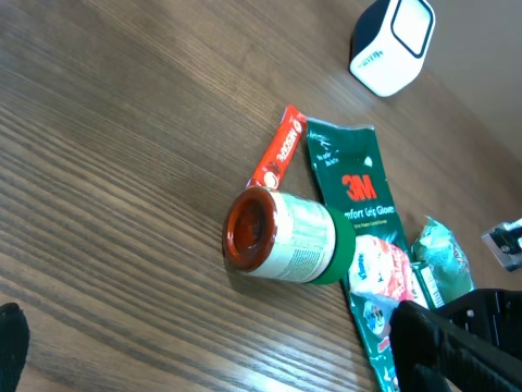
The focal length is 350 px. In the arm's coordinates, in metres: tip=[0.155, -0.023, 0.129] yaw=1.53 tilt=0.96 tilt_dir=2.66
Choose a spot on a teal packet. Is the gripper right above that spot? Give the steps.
Teal packet: pixel (344, 147)
Where the gripper would land: (79, 329)
Offset right in the picture ≈ 0.259 m
Offset up in the picture ≈ 0.197 m
Picture right, in the arm's axes = (cos(yaw), sin(yaw)) = (cos(1.53), sin(1.53)) = (0.041, 0.999)
Picture up, in the arm's axes = (-sin(yaw), cos(yaw)) = (-0.999, 0.041)
Move = offset right × picture right + offset up × picture up = 0.259 × (0.041, 0.999) + 0.197 × (-0.999, 0.041) = (-0.186, 0.267) m
New position = tip + move = (0.155, -0.023) + (-0.186, 0.267) = (-0.031, 0.244) m
Distance to move = √((-0.186)² + 0.267²) = 0.325 m
Lined up (within 0.02 m)? 0.325 ≥ 0.02, so no
